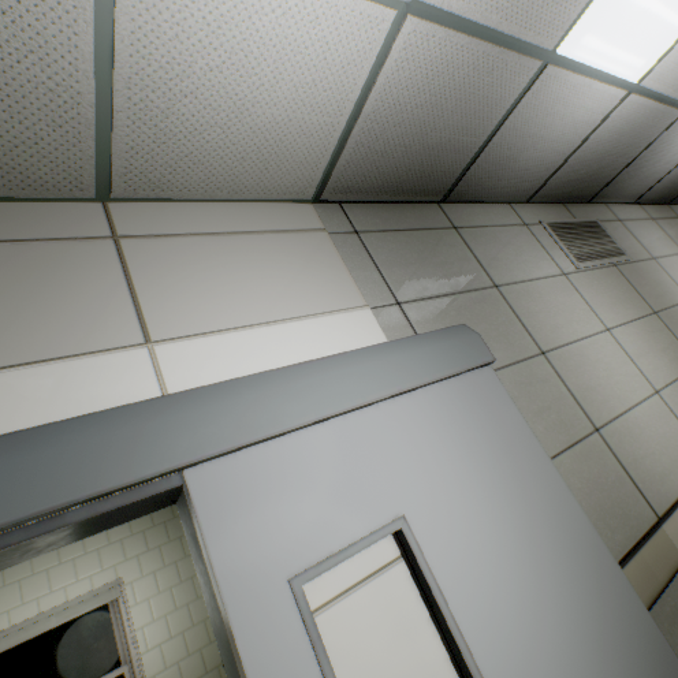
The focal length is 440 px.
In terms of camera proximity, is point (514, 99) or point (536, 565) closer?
point (536, 565)

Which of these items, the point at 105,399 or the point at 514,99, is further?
the point at 514,99

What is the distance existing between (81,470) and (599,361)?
2742 mm

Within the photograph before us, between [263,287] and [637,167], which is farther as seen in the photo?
[637,167]

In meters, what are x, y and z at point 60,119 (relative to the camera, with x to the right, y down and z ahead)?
(-0.91, -0.73, 1.46)

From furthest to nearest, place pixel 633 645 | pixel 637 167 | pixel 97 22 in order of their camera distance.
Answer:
pixel 637 167
pixel 633 645
pixel 97 22

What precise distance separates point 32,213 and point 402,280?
1.62 metres

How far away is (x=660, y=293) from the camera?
11.9 ft

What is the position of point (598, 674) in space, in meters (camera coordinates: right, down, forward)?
(0.88, 1.13, 1.48)

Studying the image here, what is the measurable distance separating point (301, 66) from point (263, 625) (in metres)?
1.85

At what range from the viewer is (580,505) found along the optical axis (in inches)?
73.0

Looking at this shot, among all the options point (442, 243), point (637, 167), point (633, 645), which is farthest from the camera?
point (637, 167)

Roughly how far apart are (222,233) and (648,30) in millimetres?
2549

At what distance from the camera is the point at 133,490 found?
4.20ft

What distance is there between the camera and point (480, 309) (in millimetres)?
2458

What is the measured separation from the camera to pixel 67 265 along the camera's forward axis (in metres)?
1.61

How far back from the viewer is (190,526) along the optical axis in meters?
1.39

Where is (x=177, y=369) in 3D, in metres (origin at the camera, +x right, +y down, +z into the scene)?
(-0.56, 0.10, 1.56)

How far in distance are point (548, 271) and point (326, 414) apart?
2259 mm

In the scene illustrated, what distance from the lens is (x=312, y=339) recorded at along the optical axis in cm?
187

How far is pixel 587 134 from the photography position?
2931mm

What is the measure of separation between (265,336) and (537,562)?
1340 millimetres

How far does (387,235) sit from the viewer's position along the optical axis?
2.48m
